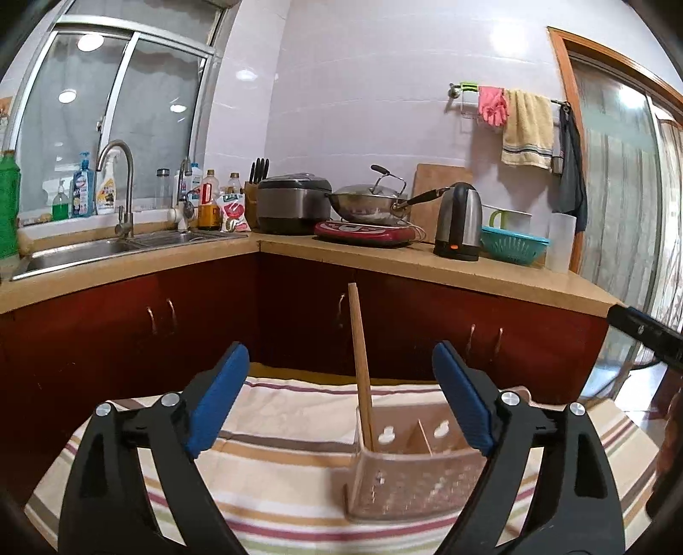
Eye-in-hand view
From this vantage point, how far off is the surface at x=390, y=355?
It's about 0.704m away.

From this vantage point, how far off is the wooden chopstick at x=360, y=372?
It's about 0.201m away.

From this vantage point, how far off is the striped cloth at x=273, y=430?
It's about 0.335m away.

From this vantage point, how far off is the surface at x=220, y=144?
It's about 1.198m away.

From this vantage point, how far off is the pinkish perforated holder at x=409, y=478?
It's about 0.160m away.

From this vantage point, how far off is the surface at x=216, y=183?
It's about 1.049m away.

